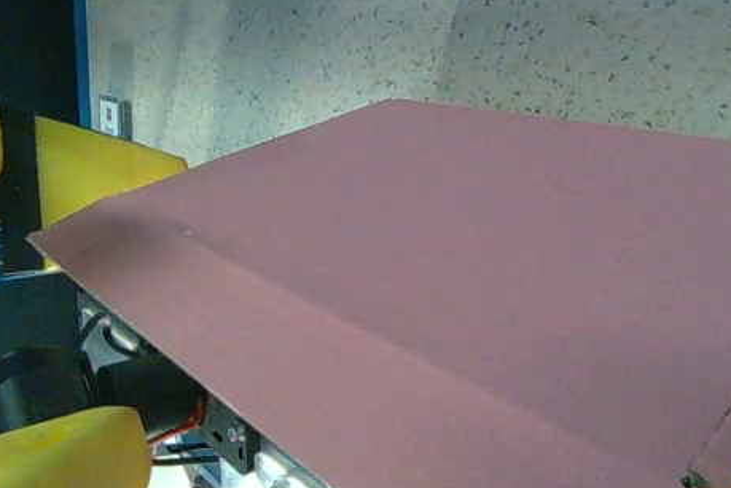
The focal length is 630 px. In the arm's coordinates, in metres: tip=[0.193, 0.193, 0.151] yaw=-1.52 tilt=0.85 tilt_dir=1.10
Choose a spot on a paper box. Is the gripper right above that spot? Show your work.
Paper box: at (497, 319)
Where the gripper would land: (454, 437)
Error right in the image ≈ -0.011 m (measured parallel to the ground, though from here the point appears right of the landing spot)
Error up in the image ≈ 0.013 m
Image right, in the arm's axes = (cos(yaw), sin(yaw)) = (cos(-1.52), sin(-1.52)) = (0.051, -0.999)
Image up, in the arm's axes = (-sin(yaw), cos(yaw)) = (0.999, 0.051)
Move = error right × image right + error up × image up = -0.011 × (0.051, -0.999) + 0.013 × (0.999, 0.051) = (0.012, 0.012) m
Goal = tip + move = (0.193, 0.193) + (0.012, 0.012) = (0.205, 0.205) m
Length of the move = √(0.012² + 0.012²) = 0.017 m
Lined up (within 0.02 m)? 0.017 < 0.02, so yes
